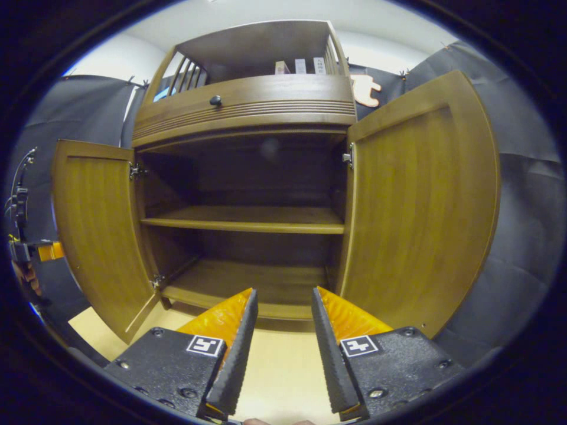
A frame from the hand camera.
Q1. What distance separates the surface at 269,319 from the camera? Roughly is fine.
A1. The camera is 51 cm from the surface at 269,319.

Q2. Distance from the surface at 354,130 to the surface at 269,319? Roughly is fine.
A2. Around 62 cm, point to point.

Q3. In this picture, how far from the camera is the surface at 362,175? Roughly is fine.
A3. Estimated at 29 cm.

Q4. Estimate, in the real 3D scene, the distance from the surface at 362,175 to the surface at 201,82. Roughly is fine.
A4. I'd say 88 cm.

